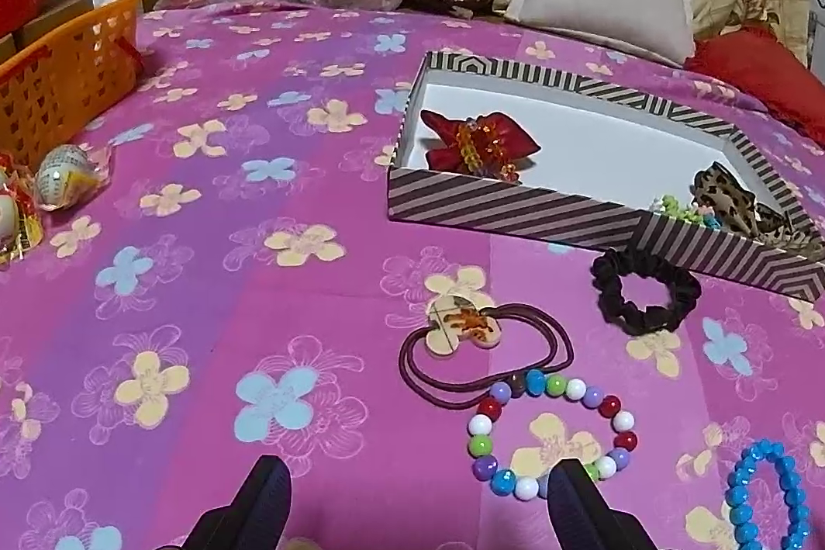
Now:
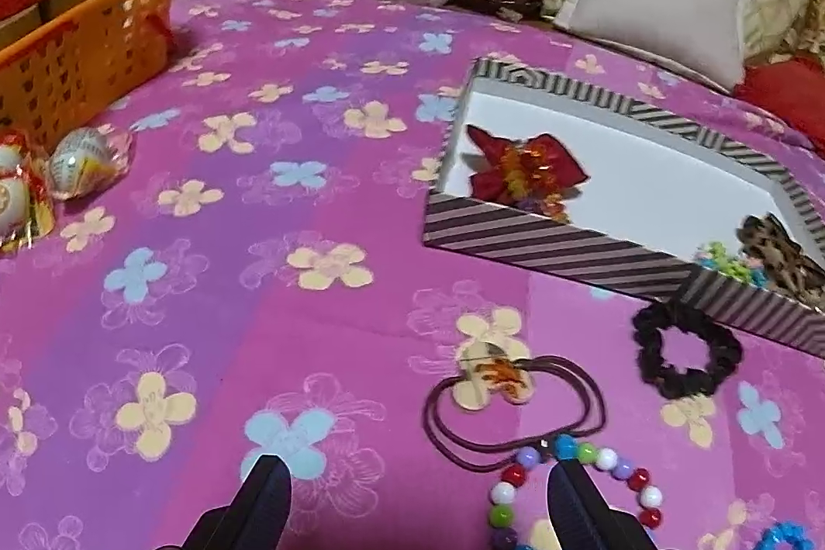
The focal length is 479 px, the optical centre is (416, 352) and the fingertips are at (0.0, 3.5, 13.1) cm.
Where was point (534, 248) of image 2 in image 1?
[491, 211]
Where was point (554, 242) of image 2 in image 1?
[508, 203]
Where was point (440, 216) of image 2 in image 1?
[402, 190]
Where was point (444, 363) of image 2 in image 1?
[416, 318]
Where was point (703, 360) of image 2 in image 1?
[664, 300]
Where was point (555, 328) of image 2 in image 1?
[517, 280]
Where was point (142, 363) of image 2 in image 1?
[137, 344]
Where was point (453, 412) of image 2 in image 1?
[427, 358]
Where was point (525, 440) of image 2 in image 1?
[496, 376]
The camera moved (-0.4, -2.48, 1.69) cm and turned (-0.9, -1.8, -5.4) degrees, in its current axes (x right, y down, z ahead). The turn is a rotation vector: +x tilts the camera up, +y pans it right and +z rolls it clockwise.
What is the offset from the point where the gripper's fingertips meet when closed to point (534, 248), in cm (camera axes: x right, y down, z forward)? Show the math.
Same point in image 1: (491, 211)
Lens distortion: small
With the camera's turn undone = (491, 211) rotated by (0.9, 1.8, 5.4) degrees = (520, 210)
Disparity in y = 210 - 248 = -38 px
Pixels from centre = 210 - 352 = -142 px
Depth = (focal length * move down - pixels from centre * move ahead) / disparity = (479 * (-2.48) - (-142) * 1.69) / (-38) = (-1187.92 - (-239.98)) / (-38) = -947.94 / (-38) = 24.9 cm
Right of the camera ~ 6.4 cm
Down from the camera ~ -5.6 cm
Offset = (right, down, depth) - fingertips = (6.4, -5.6, 24.9) - (0.0, 3.5, 13.1) = (6.4, -9.1, 11.8) cm
Would the fingertips close on that exact spot? no
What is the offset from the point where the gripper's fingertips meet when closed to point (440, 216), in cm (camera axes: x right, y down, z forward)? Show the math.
Same point in image 1: (402, 190)
Lens distortion: too large to triangulate
Estimated depth ~ 23.8 cm
Right of the camera = (x - centre x) * depth / focal length = (440 - 416) * 23.8 / 479 = 1.2 cm
Down from the camera = (y - centre y) * depth / focal length = (216 - 352) * 23.8 / 479 = -6.8 cm
Offset = (right, down, depth) - fingertips = (1.2, -6.8, 23.8) - (0.0, 3.5, 13.1) = (1.2, -10.3, 10.7) cm
Would the fingertips close on that exact spot? no
